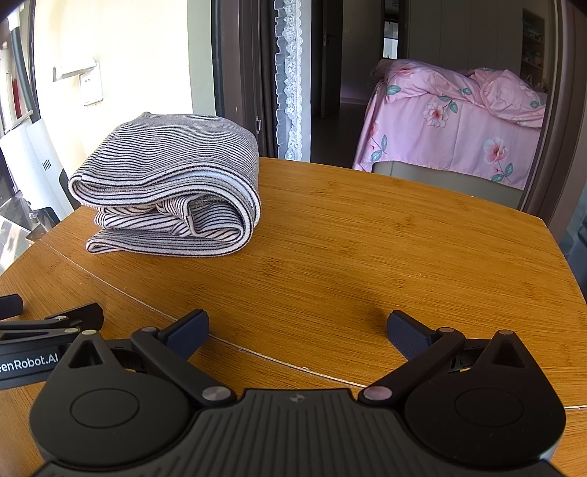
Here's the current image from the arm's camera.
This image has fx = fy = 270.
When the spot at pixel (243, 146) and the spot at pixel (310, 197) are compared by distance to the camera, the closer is the spot at pixel (243, 146).
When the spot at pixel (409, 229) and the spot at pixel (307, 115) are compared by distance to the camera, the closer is the spot at pixel (409, 229).
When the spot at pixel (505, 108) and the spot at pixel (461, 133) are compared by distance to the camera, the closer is the spot at pixel (505, 108).
